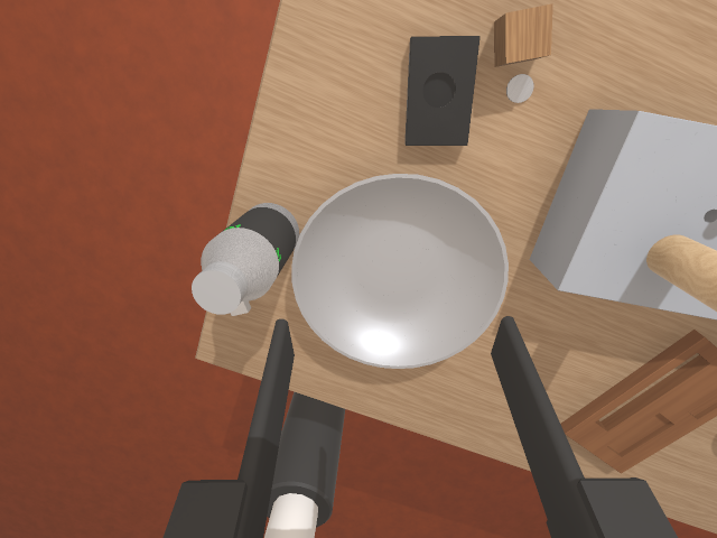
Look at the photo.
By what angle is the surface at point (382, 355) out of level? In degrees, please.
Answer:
About 55°
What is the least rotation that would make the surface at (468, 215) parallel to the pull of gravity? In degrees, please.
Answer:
About 41°
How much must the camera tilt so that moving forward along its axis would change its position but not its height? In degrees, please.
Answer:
About 66°
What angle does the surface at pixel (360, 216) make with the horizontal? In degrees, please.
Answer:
About 30°
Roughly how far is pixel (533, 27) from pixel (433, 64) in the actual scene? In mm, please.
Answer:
About 64 mm
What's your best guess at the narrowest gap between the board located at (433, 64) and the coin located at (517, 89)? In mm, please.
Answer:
About 26 mm
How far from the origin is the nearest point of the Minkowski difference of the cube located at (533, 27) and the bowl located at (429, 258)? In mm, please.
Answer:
About 83 mm
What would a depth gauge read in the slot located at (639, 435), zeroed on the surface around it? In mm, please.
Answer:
About 5 mm
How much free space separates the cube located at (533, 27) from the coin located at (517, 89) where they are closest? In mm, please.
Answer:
About 8 mm
